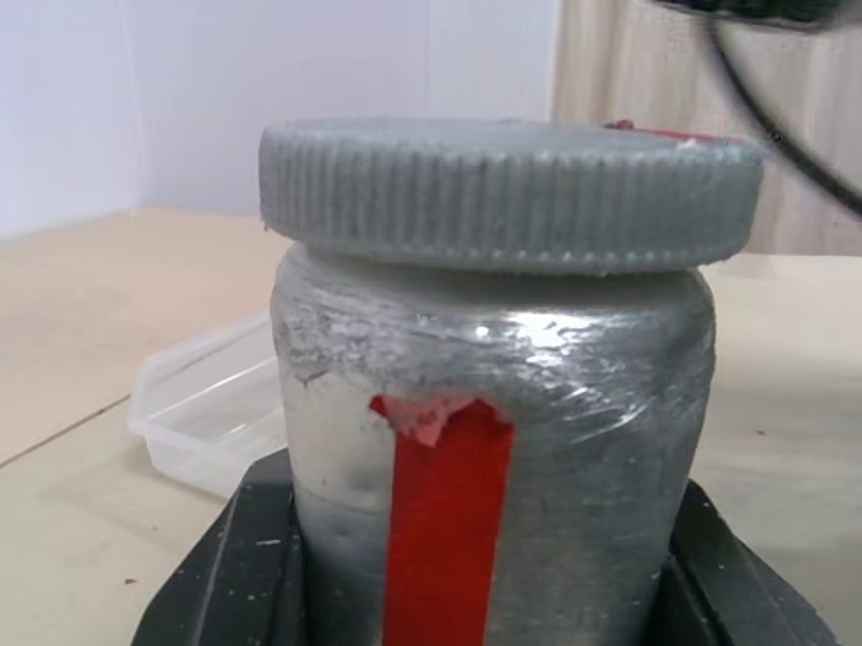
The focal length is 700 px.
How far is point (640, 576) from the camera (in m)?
0.065
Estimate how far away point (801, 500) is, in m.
0.244
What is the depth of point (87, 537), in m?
0.233
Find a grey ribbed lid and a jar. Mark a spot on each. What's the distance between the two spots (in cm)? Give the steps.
Grey ribbed lid: pixel (509, 182), depth ≈ 5.3 cm
Jar: pixel (560, 526), depth ≈ 6.0 cm
Difference across the image ≈ 2.8 cm
Depth difference = 6.0 − 5.3 = 0.7 cm
Straight-line distance = √(difference across the image² + depth difference²) = √(2.8² + 0.7²) = 2.9 cm
